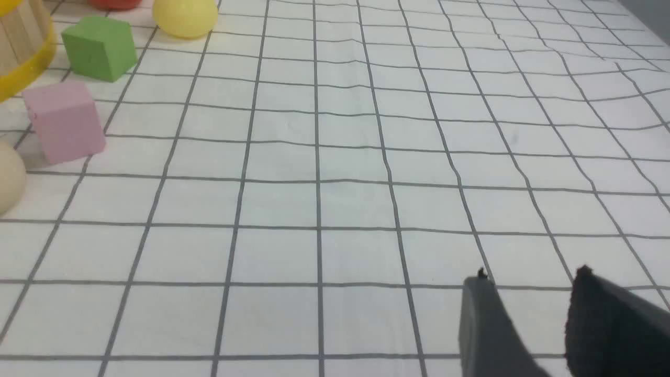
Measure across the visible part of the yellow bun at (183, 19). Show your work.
Real size ≈ 5.6 cm
Edge pixels: (153, 19), (217, 19)
Size in the image = 217 - 153 = 64 px
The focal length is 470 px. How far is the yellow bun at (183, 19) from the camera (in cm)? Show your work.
Depth = focal length × real size / size in the image = 470 × 5.6 / 64 = 41.1 cm
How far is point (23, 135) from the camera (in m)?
0.327
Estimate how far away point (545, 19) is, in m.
0.558
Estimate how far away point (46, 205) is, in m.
0.286
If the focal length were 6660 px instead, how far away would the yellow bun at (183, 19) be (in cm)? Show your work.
Depth = focal length × real size / size in the image = 6660 × 5.6 / 64 = 582.8 cm
